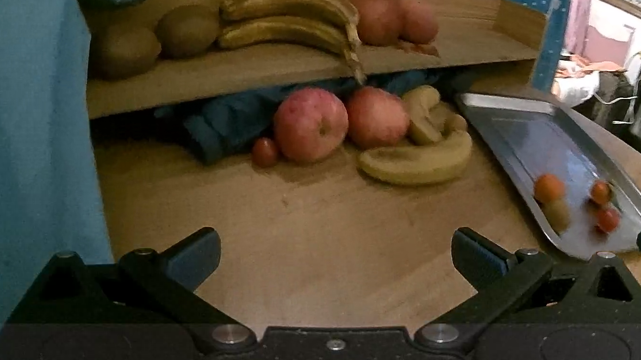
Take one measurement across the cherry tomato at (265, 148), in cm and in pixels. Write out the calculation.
Real span ≈ 2.6 cm
Edges: (265, 137), (265, 168)
Span in pixels = 168 - 137 = 31 px
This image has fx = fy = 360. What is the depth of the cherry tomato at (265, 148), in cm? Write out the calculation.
Depth = focal length × real span / span in pixels = 360 × 2.6 / 31 = 30.2 cm
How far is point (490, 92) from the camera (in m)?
0.49
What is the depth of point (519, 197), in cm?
31.4
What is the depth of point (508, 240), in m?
0.26
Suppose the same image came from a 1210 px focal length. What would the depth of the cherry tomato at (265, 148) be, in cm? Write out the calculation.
Depth = focal length × real span / span in pixels = 1210 × 2.6 / 31 = 101.5 cm
